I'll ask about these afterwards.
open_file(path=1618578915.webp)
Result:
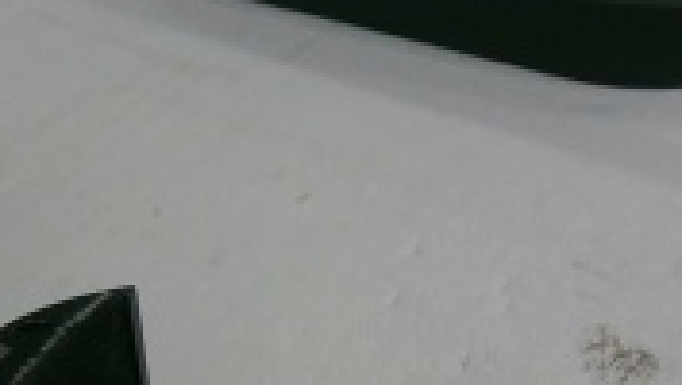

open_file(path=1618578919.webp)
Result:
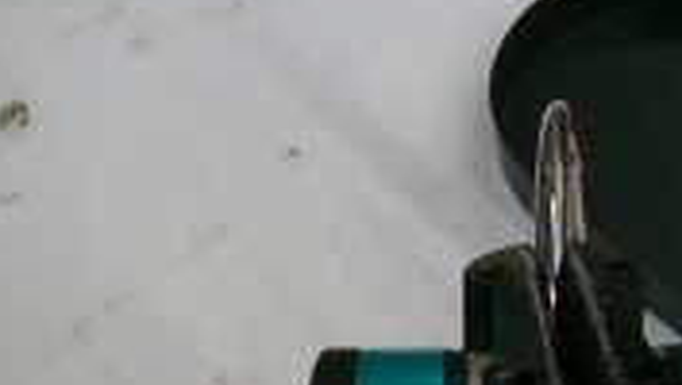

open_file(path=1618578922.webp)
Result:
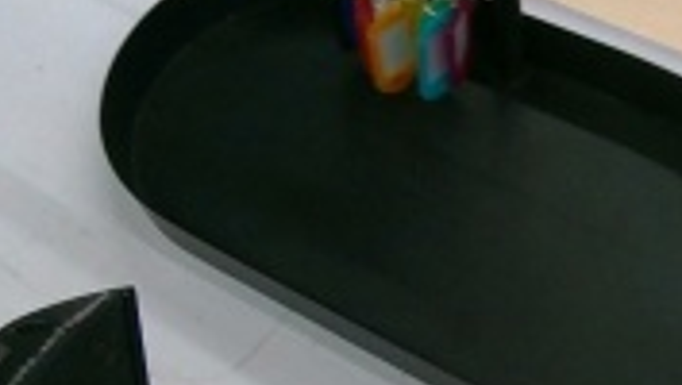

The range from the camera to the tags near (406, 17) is 35 cm.
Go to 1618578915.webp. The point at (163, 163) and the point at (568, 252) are 13 cm apart.
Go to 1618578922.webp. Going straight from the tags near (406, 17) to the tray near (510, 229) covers 10 cm.
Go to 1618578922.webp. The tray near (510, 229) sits 33 cm from the camera.
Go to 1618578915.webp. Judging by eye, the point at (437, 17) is 30 cm from the camera.
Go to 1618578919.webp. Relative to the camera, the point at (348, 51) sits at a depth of 42 cm.
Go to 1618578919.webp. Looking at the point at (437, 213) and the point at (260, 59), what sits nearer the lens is the point at (437, 213).
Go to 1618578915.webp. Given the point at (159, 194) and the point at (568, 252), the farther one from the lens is the point at (159, 194).
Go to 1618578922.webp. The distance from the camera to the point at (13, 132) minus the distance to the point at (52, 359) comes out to 33 cm.
